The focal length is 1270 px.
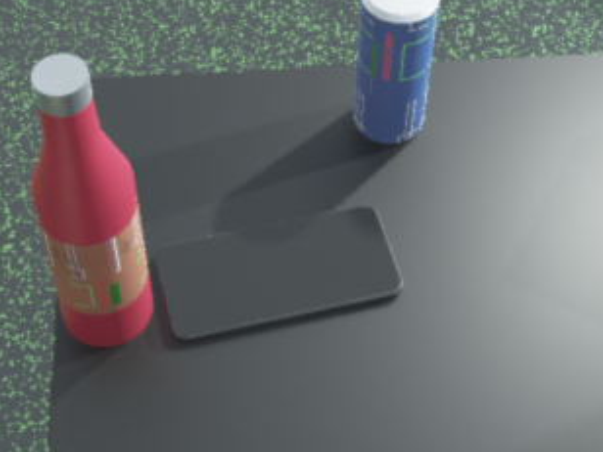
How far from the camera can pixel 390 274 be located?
2.837ft

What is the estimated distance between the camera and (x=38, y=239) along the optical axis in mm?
1732

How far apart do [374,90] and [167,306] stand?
21.1 centimetres

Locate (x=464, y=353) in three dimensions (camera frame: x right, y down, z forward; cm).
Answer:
(10.8, 8.4, 83.9)

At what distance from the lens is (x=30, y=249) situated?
1.72m

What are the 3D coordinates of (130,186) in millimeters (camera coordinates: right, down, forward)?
(-100, -23, 741)

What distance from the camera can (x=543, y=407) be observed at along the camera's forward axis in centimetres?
81.6

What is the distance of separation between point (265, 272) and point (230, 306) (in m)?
0.04

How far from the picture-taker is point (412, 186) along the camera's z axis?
36.21 inches

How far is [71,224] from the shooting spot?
728 mm

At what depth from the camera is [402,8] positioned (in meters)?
0.84

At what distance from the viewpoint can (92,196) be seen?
720 millimetres

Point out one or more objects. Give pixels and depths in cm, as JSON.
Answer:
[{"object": "can", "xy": [394, 53], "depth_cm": 86.0}, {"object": "bottle", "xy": [87, 212], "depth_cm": 72.4}, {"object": "phone", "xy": [277, 272], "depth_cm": 86.5}]
